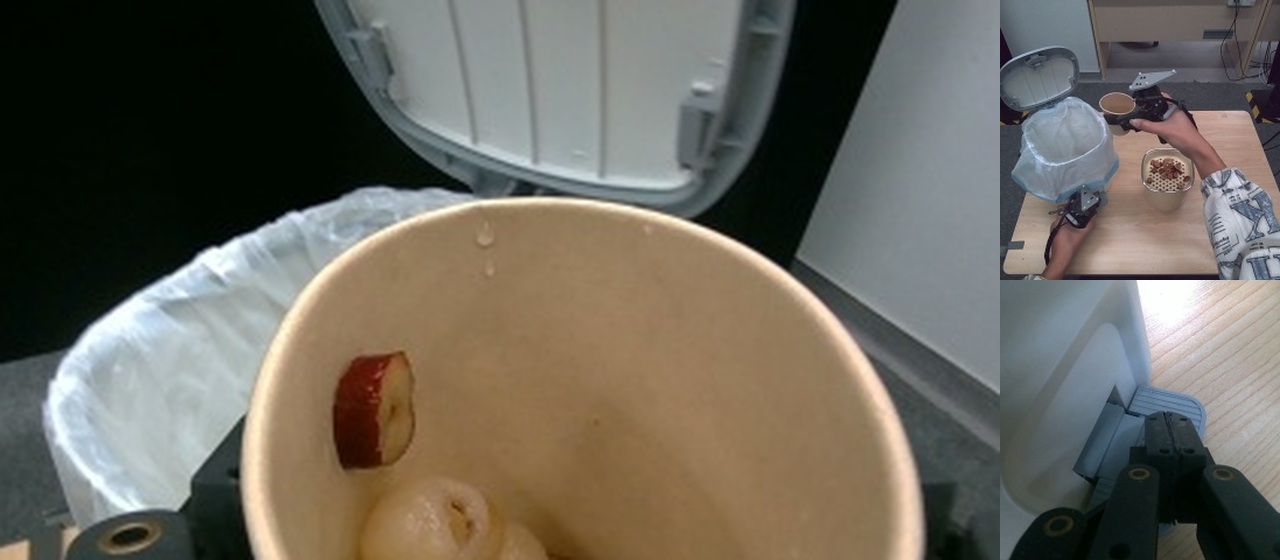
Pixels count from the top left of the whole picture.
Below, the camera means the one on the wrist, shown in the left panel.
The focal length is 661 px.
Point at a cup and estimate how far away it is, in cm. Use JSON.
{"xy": [628, 441], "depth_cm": 13.3}
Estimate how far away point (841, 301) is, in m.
1.616
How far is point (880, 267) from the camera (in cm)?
151.0
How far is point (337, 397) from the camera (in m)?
0.092
